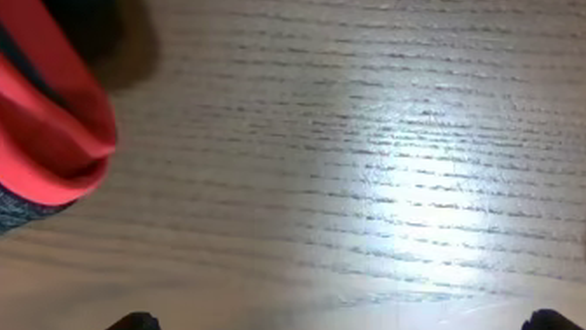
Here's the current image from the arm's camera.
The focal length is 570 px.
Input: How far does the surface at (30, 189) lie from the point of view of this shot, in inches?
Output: 5.3in.
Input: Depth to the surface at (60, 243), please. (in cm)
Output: 22.3cm, roughly.
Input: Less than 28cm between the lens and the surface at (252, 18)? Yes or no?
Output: Yes.
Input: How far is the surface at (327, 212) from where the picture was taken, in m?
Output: 0.195m.
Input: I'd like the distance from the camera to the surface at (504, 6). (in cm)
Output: It's about 14.8cm away.
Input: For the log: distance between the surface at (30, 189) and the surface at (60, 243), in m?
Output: That's roughly 0.096m.
